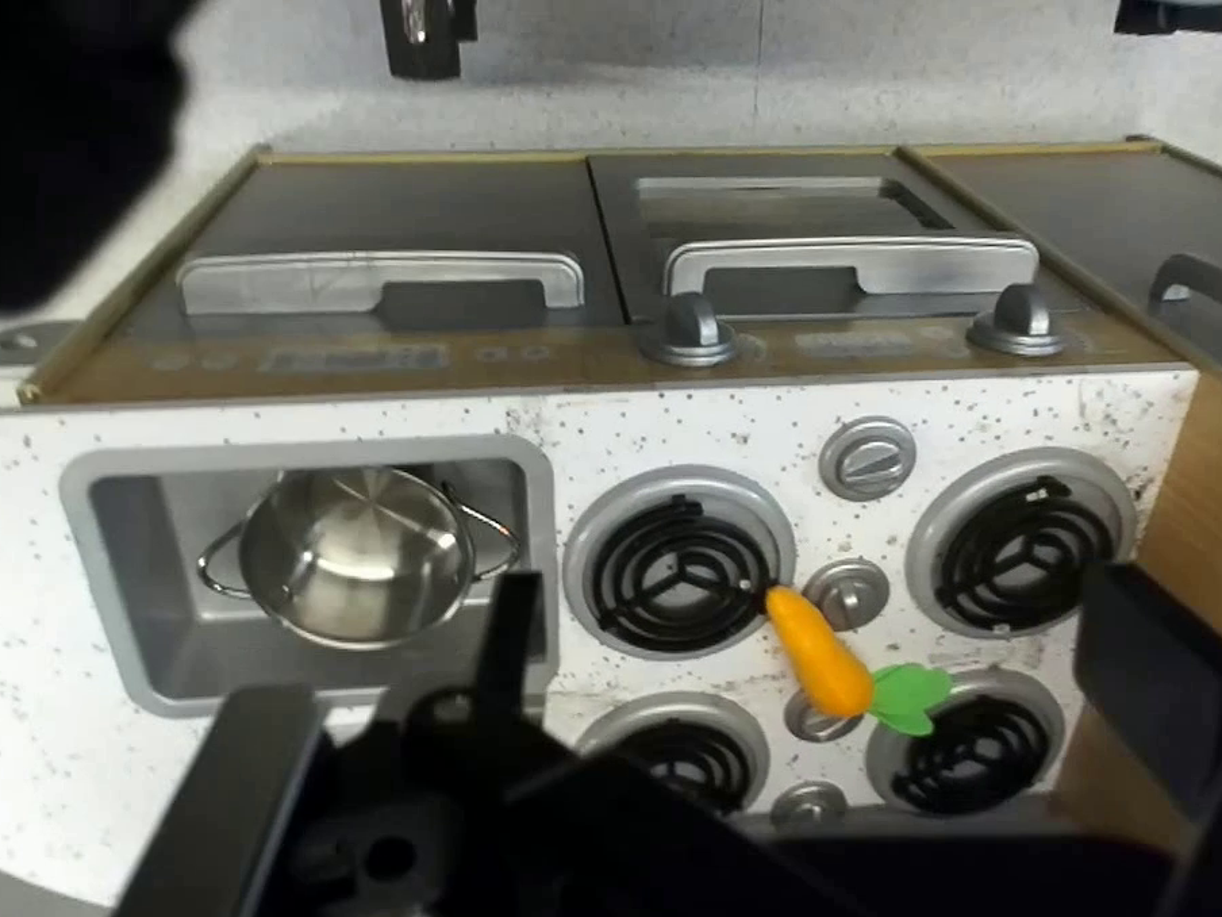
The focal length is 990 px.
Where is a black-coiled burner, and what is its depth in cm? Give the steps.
Position in the image: (1019, 552)
Endpoints: (965, 621), (1078, 503)
Span in the image = sqrt((1078 - 965)^2 + (621 - 503)^2) = 163 px
Actual span: about 9.3 cm
Distance from the camera = focal length * actual span / span in the image = 990 * 9.3 / 163 = 56.5 cm
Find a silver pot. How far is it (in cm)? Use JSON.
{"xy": [358, 549], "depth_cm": 57.8}
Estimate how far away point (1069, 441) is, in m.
0.540
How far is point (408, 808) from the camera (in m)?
0.102
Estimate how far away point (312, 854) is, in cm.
9.9
